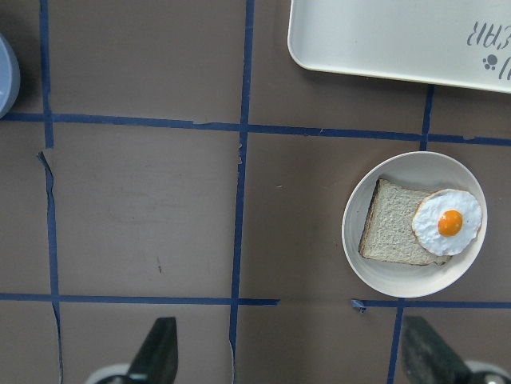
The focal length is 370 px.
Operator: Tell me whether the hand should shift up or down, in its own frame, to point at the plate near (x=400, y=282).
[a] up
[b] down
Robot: b
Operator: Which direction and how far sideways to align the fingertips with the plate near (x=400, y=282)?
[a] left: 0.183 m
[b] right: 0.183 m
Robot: b
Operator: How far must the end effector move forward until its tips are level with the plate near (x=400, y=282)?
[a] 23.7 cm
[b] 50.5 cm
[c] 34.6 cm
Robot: c
